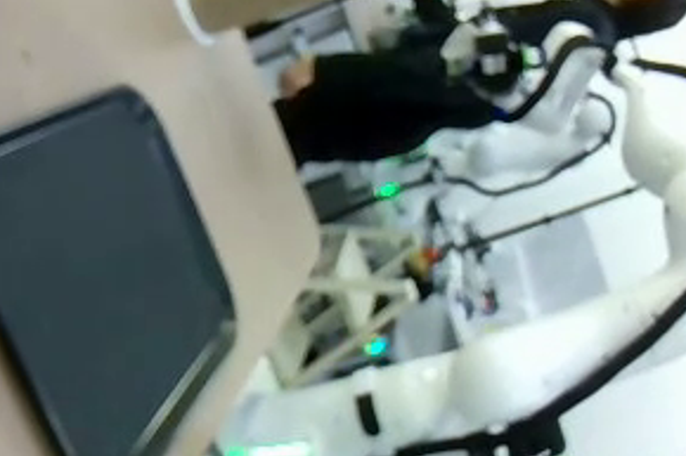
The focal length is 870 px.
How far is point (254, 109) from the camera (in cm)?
113.2
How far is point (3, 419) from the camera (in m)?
0.495
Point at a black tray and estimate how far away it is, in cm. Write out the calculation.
Position in the image: (81, 230)
Edge pixels: (33, 122), (169, 439)
Apparent size = √((169 − 33)² + (439 − 122)²) = 345 px
Actual size ≈ 26.1 cm
Depth = focal length × actual size ÷ apparent size = 870 × 26.1 ÷ 345 = 65.8 cm
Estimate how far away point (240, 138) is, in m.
1.041
